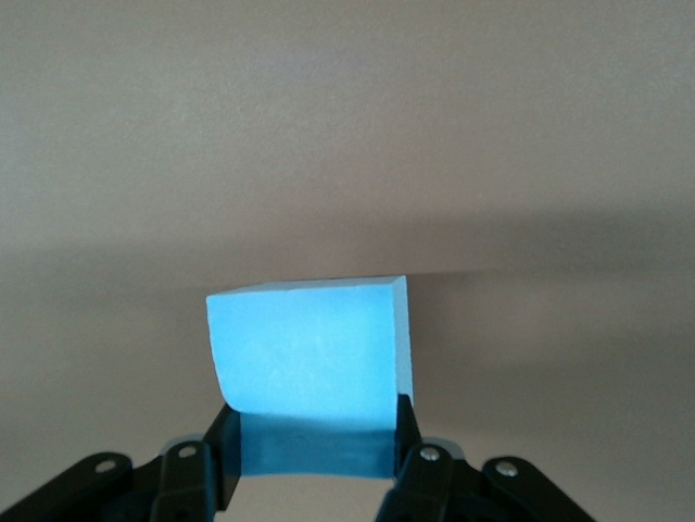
What is the distance between the spot at (66, 173) and the spot at (547, 62), measured point to point? Reply in plain English. Measured in 3D, the distance from the spot at (66, 173) to the spot at (547, 62) is 8.7 inches.
Find the distance between the spot at (388, 456) and the camera. Reply in plain English. The camera sees the spot at (388, 456) at a depth of 5.2 inches.
Where along the depth axis is the spot at (66, 173), counting from the camera? Reply in plain English. The camera is separated from the spot at (66, 173) by 7.9 inches.
Who's farther from the camera here, the spot at (547, 62) or the spot at (80, 148)? Reply in plain English. Between the spot at (547, 62) and the spot at (80, 148), the one lying at greater depth is the spot at (80, 148).
how far is it the spot at (381, 212) to the spot at (346, 502)
Reply in plain English. A string stretched from the spot at (381, 212) to the spot at (346, 502) would measure 6.0 inches.
